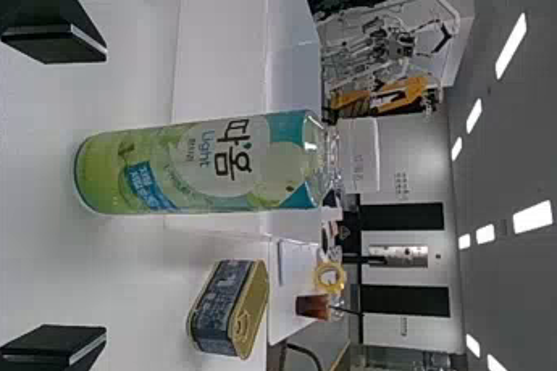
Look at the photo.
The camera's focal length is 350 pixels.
1. Let me know the depth of the bottle seen at (236, 165).
roughly 18 centimetres
2. Determine the physical width of the bottle seen at (236, 165).
roughly 5 centimetres
